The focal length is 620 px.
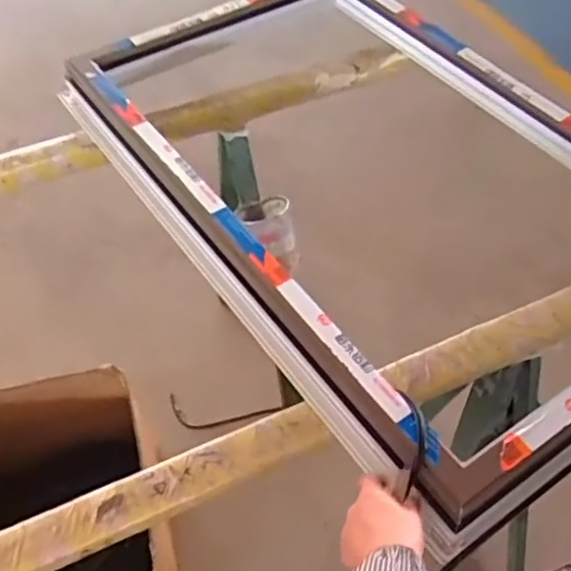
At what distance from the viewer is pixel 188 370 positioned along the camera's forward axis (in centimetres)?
178.5

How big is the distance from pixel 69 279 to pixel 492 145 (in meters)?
1.522

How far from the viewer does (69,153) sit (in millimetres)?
1073

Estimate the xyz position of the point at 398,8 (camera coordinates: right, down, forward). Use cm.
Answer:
(21.4, -51.0, 120.9)

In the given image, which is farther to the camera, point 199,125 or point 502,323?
point 199,125

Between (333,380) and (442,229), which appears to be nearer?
(333,380)

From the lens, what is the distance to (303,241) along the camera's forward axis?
2309 mm

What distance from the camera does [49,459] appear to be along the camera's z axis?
1.470 meters

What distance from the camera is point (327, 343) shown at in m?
0.698

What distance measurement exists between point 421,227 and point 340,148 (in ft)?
1.527

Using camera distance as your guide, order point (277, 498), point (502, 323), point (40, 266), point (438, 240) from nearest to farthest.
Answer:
1. point (502, 323)
2. point (277, 498)
3. point (40, 266)
4. point (438, 240)

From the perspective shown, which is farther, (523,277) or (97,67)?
(523,277)

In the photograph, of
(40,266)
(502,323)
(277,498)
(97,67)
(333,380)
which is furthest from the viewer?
(40,266)

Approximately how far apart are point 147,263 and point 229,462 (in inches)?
55.16

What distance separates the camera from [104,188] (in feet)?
6.935

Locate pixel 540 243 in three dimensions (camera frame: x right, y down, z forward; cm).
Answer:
(101.9, -16.5, 244.6)

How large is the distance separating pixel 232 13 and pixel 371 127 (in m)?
0.986

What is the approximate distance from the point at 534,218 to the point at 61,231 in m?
1.727

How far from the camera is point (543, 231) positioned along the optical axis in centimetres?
240.9

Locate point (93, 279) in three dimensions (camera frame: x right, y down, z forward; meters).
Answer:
(-0.639, -0.014, 2.138)

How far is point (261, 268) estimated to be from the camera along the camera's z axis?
770 mm

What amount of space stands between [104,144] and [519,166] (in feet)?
5.334

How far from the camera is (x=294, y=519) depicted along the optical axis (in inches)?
55.52
